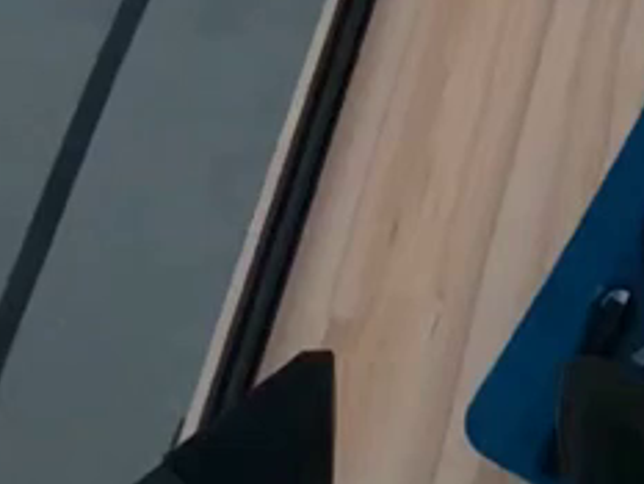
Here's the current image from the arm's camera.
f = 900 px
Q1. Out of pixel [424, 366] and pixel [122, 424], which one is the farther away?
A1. pixel [122, 424]

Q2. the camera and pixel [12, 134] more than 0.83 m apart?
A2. yes

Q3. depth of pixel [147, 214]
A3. 1.83 m

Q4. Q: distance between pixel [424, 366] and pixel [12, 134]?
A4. 1.74 m

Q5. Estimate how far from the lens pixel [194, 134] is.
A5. 1.86 m

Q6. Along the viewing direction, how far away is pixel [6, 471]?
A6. 1.73 m

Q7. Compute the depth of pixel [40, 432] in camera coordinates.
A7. 1.73 m

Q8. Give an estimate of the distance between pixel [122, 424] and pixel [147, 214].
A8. 0.42 m

